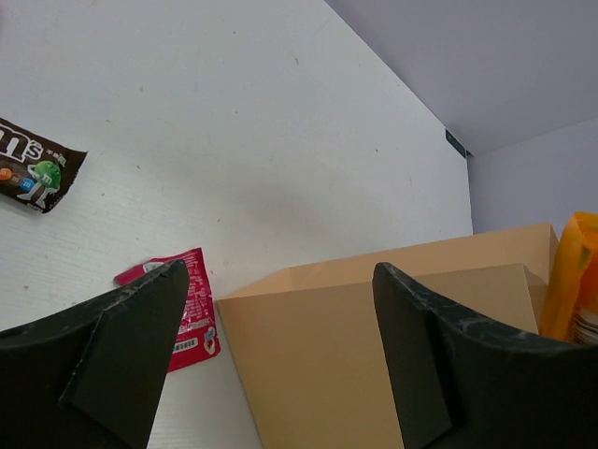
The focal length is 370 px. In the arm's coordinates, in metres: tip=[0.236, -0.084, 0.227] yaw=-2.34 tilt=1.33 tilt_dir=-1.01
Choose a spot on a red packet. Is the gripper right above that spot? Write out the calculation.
Red packet: pixel (198, 343)
Going straight down, the gripper lands at: (101, 312)
Offset right in the image: about 0.087 m
Offset up in the image: about -0.021 m
Image right, in the arm's axes = (cos(yaw), sin(yaw)) = (cos(-2.34), sin(-2.34)) = (-0.696, -0.718)
Image up, in the arm's axes = (-sin(yaw), cos(yaw)) = (0.718, -0.696)
Move = offset right * image right + offset up * image up = 0.087 * (-0.696, -0.718) + (-0.021) * (0.718, -0.696) = (-0.076, -0.048) m
Goal = tip + move = (0.236, -0.084) + (-0.076, -0.048) = (0.160, -0.132) m
Distance to move = sqrt((-0.076)^2 + (-0.048)^2) = 0.090 m
Lined up (within 0.02 m)? 0.090 >= 0.02, so no
